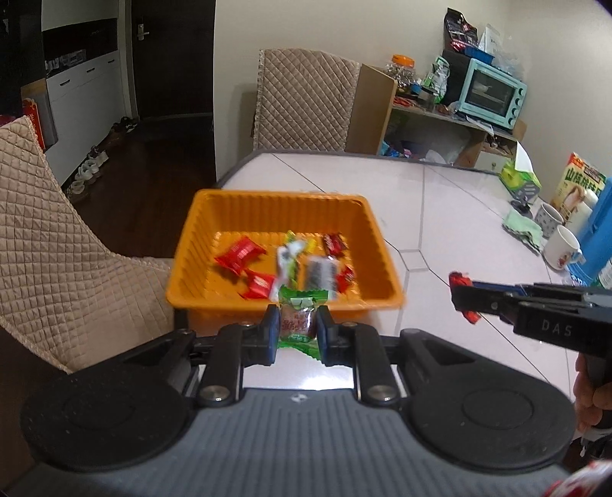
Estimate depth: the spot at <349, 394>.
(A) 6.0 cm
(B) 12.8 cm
A
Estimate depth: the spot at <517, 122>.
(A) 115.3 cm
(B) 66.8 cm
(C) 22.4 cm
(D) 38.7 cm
A
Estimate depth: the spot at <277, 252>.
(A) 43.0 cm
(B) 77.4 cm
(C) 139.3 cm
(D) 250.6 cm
A
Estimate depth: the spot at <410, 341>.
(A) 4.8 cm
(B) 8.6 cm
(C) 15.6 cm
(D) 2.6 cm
B
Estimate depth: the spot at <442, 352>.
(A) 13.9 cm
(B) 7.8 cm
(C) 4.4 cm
B
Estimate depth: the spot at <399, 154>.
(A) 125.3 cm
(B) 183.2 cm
A
